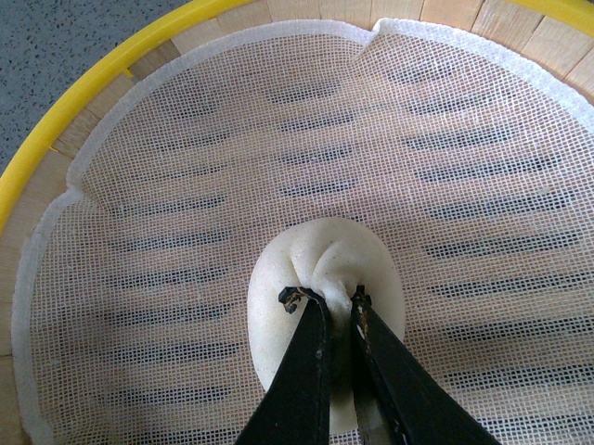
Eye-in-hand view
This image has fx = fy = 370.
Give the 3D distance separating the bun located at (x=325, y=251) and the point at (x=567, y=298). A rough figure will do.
Around 0.09 m

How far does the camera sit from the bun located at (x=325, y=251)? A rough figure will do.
Around 0.09 m

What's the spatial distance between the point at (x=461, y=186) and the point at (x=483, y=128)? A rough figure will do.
Around 0.02 m

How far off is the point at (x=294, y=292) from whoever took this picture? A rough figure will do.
Around 0.09 m

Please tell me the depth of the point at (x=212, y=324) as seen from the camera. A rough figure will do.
Around 0.13 m

